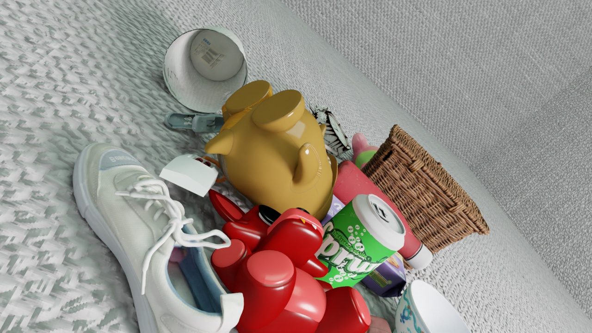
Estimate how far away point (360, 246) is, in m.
0.669
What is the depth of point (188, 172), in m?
0.488
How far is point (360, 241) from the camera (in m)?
0.529
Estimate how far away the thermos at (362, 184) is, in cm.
76.4
